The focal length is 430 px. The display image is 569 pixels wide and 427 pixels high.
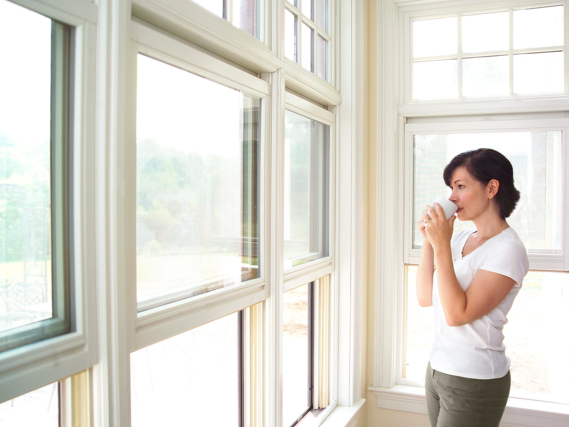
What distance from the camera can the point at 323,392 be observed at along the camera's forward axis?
83.2 inches

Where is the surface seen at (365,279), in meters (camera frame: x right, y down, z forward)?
(0.44, 0.36, 2.31)

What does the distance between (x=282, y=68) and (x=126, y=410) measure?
3.70ft

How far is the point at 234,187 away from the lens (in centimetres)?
130

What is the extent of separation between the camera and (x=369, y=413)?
236 cm

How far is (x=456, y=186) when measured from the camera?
5.05 ft

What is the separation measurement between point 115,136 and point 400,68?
6.17 feet

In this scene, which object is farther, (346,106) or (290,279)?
(346,106)

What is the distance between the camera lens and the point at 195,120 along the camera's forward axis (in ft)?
3.74

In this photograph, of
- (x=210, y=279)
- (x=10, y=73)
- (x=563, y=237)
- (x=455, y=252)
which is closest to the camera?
(x=10, y=73)

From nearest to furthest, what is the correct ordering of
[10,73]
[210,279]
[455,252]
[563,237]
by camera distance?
[10,73], [210,279], [455,252], [563,237]

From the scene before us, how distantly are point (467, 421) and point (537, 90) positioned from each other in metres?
1.66

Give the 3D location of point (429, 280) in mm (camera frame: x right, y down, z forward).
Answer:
(571, 264, 1651)

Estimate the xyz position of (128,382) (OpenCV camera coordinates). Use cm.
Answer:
(-32, 35, 91)

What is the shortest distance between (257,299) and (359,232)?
2.98ft

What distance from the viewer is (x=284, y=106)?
1.54m

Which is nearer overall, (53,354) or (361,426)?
(53,354)

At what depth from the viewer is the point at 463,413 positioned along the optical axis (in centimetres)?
138

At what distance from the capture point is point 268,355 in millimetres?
1450

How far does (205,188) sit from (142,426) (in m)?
0.60

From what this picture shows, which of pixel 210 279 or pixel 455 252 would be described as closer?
pixel 210 279

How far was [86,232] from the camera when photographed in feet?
2.69

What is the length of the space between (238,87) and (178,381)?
85 cm
